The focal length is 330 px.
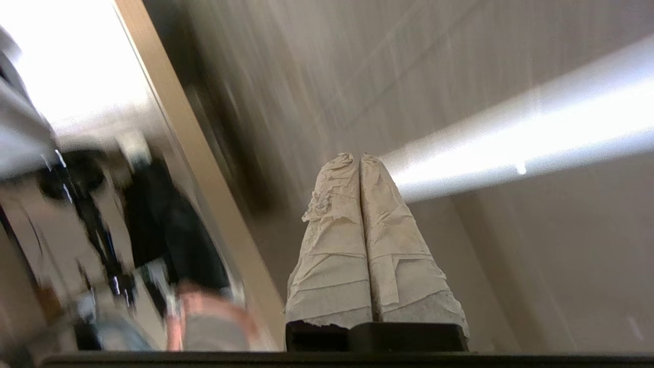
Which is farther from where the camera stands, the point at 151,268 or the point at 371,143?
the point at 151,268

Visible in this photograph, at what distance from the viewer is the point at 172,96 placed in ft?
1.76

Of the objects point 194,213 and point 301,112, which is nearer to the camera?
point 301,112

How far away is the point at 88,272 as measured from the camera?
1.12m

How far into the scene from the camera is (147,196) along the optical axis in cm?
129.8

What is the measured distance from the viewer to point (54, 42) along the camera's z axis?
702 millimetres

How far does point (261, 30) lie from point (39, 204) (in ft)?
4.43

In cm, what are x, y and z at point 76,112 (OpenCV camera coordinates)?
(-73.4, -21.6, 94.5)

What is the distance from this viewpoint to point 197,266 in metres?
1.33

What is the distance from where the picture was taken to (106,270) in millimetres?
1072

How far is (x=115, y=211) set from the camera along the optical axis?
1.21 metres

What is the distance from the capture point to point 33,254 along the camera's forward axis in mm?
1174

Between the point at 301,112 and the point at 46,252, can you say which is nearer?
the point at 301,112

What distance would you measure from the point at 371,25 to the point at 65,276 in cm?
145.3

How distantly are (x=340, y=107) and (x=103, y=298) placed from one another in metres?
1.22

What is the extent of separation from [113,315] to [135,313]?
2.60 inches

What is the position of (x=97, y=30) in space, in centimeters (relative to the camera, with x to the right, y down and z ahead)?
(-51.7, -34.7, 72.4)

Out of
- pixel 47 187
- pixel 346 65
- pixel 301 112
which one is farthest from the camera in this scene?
pixel 47 187

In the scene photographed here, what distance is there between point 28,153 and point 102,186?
0.59 meters

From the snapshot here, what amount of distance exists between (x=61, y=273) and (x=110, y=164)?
1.401ft

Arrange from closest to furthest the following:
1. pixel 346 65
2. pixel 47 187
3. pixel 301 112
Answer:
pixel 346 65 < pixel 301 112 < pixel 47 187

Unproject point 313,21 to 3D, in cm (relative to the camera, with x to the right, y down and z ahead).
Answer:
(-1.2, -12.9, 25.6)

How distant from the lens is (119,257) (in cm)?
111.9
